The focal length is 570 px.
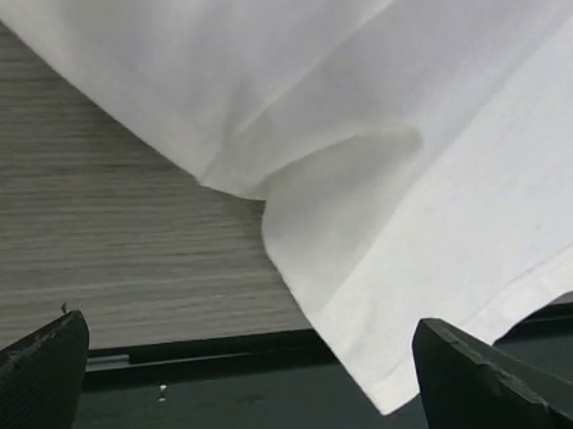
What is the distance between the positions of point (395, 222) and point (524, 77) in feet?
0.226

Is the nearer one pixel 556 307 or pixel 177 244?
pixel 177 244

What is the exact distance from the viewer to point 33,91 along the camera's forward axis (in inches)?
6.50

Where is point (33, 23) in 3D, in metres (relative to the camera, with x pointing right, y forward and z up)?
(-0.070, 0.158, 0.052)

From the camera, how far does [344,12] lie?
7.11 inches

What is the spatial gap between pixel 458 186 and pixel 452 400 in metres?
0.119

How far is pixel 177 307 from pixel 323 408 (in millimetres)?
92

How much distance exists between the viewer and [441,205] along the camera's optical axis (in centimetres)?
22.4

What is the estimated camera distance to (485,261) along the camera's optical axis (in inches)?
9.64

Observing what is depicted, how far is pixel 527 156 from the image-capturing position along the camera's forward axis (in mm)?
226

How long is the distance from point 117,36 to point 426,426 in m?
0.234

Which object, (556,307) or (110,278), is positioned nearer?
(110,278)

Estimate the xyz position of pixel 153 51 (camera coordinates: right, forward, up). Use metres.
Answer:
(-0.039, 0.170, 0.048)

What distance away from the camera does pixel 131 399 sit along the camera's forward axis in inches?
8.84

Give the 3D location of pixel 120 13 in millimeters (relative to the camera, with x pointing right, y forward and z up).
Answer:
(-47, 163, 56)

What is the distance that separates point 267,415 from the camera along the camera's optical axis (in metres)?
0.249

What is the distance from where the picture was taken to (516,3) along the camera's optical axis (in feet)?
0.641

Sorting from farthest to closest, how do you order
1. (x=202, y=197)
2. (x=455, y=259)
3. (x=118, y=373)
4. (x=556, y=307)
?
(x=556, y=307)
(x=455, y=259)
(x=118, y=373)
(x=202, y=197)

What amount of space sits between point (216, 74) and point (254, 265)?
0.072 metres

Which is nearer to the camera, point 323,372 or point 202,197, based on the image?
point 202,197

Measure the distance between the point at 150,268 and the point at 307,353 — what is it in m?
0.081

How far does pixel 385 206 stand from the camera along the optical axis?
0.713ft

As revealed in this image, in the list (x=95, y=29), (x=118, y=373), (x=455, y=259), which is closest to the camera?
(x=95, y=29)
